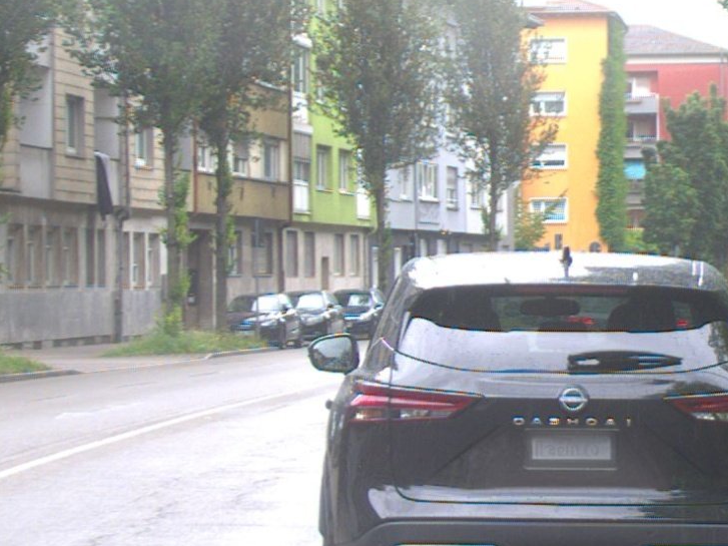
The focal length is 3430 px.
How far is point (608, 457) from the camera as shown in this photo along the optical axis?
38.2ft

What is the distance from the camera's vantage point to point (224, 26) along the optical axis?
74.7 meters

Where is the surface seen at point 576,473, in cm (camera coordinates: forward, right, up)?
(1165, 72, -68)

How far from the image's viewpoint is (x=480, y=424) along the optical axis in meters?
11.7

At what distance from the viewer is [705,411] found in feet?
38.3

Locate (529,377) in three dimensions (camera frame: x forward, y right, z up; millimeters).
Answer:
(11637, 559, -349)

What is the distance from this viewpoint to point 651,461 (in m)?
11.6

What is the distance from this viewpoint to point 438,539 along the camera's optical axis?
38.4 feet

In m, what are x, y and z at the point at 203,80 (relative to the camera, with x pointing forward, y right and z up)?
(73.91, -3.45, 4.11)

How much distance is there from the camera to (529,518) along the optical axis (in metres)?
11.6

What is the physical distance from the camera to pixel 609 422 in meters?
11.6

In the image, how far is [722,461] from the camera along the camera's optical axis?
11.6 metres
